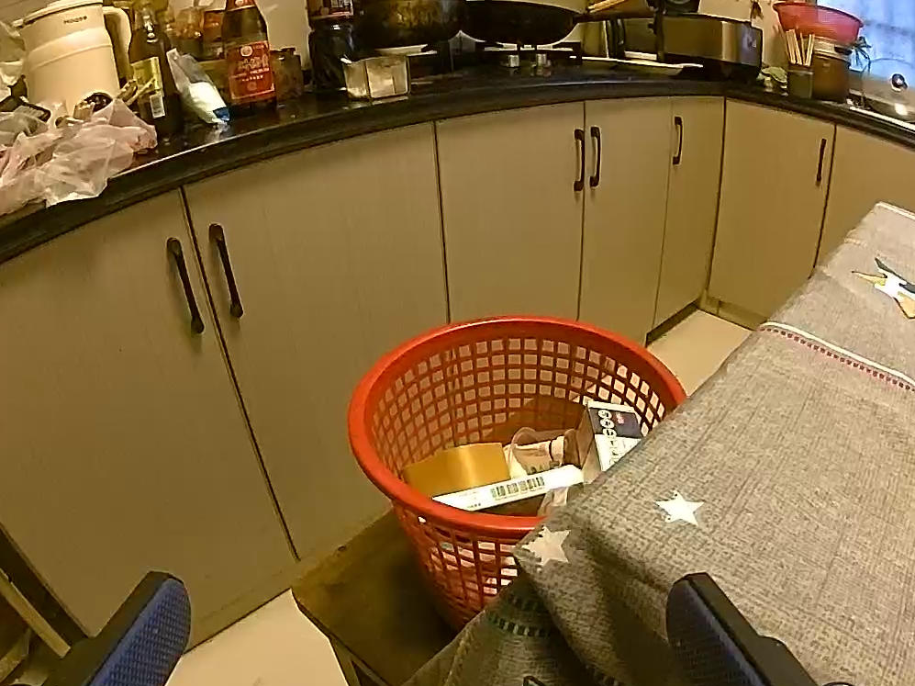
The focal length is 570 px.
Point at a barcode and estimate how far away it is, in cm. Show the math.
Position in the image: (527, 483)
Opposite edges: (490, 493), (545, 482)
Size in the image = sqrt((545 - 490)^2 + (493 - 482)^2) = 56 px
Real size ≈ 3.8 cm
Distance from the camera = focal length * real size / size in the image = 570 * 3.8 / 56 = 38.7 cm
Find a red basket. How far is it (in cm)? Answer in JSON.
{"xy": [481, 379], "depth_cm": 44.0}
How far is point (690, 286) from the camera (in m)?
1.63
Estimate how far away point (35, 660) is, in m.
0.79
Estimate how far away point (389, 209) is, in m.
0.80
